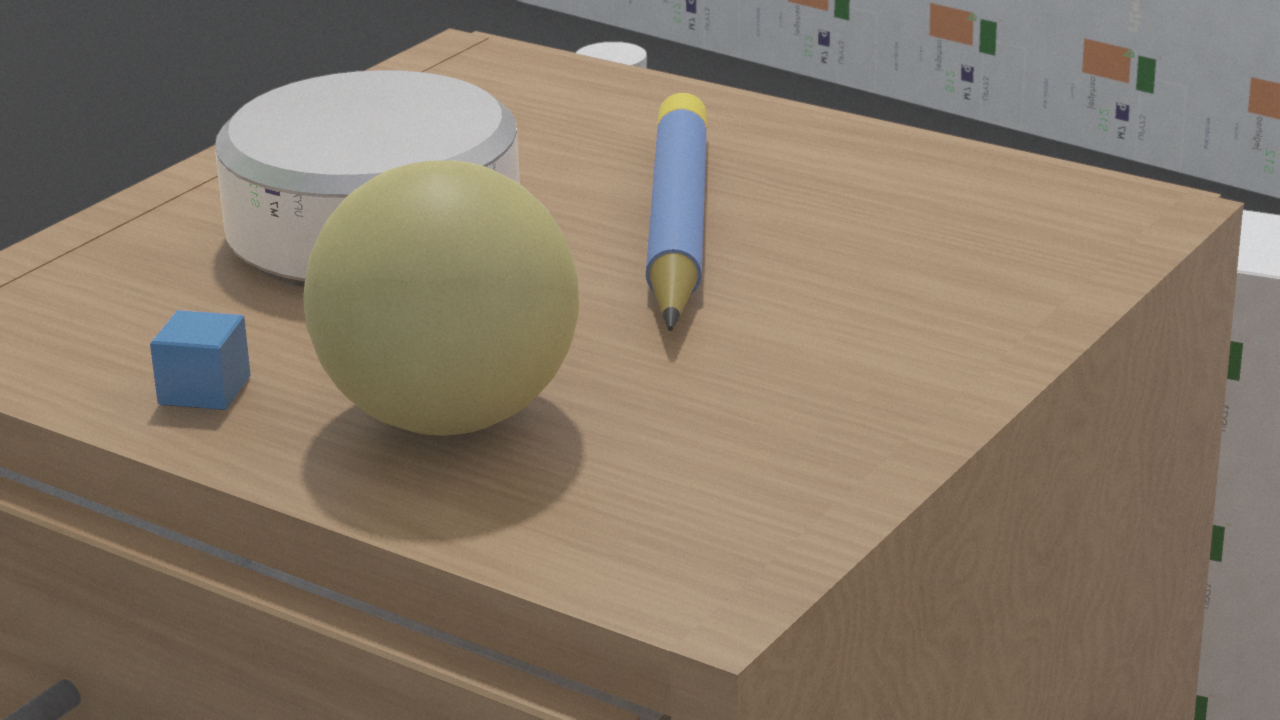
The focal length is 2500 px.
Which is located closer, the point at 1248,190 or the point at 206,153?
the point at 206,153

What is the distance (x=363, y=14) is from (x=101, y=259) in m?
3.607

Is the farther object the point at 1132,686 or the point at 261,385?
the point at 1132,686

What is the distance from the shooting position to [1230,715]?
3.210 feet

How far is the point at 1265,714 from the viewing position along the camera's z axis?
3.188 feet

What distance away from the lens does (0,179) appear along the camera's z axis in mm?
3670

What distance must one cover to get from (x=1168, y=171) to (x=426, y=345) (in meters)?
3.134

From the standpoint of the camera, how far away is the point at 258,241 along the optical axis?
689mm

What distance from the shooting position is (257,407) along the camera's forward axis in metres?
0.631

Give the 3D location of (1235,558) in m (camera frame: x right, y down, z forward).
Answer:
(0.225, 0.075, 0.947)

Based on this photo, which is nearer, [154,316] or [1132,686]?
[154,316]

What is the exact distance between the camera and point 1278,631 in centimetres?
95.3

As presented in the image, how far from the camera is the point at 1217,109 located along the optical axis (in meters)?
3.512

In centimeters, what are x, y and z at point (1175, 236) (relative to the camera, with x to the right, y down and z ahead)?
(15.1, -3.5, 70.6)

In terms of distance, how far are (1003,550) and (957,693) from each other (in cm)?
3.8

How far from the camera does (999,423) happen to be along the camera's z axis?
0.614m

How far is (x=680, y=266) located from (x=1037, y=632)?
136 mm

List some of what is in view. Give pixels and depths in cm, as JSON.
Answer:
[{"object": "marker", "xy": [677, 204], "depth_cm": 69.8}, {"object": "block", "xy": [200, 360], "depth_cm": 62.4}]
